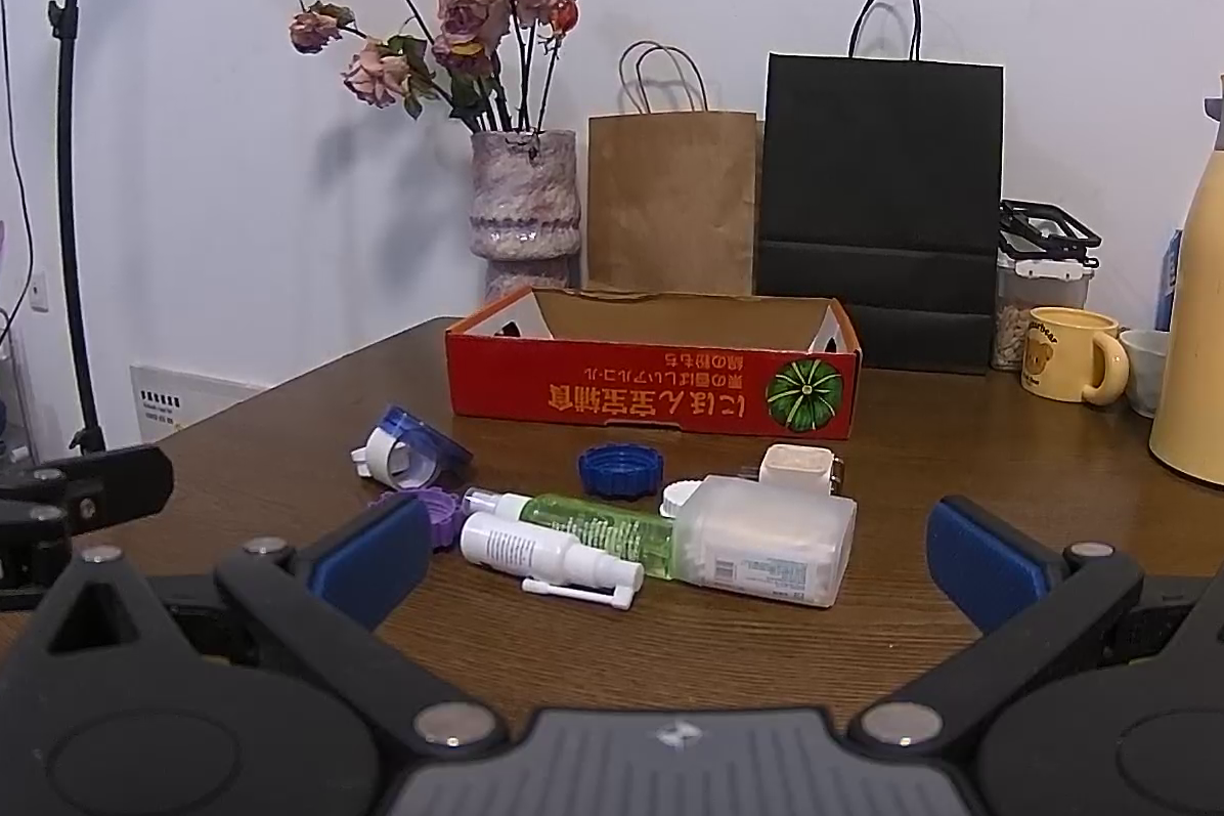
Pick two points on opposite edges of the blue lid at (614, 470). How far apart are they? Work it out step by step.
Real span ≈ 5.2 cm
Opposite edges: (579, 470), (662, 470)
Span in pixels = 662 − 579 = 83 px
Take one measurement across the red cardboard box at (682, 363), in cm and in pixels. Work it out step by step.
Real span ≈ 32.4 cm
Opposite edges: (448, 354), (858, 371)
Span in pixels = √((858 − 448)² + (371 − 354)²) = 410 px
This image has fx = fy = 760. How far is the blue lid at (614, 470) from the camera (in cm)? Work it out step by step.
Depth = focal length × real span ÷ span in pixels = 760 × 5.2 ÷ 83 = 47.6 cm
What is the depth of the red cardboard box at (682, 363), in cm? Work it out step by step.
Depth = focal length × real span ÷ span in pixels = 760 × 32.4 ÷ 410 = 60.1 cm
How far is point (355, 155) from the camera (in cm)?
100.6
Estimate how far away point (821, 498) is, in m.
0.39
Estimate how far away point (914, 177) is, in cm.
74.8
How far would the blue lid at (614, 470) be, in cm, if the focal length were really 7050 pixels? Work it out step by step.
Depth = focal length × real span ÷ span in pixels = 7050 × 5.2 ÷ 83 = 441.7 cm
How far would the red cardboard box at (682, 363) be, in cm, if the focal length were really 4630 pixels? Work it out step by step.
Depth = focal length × real span ÷ span in pixels = 4630 × 32.4 ÷ 410 = 365.9 cm
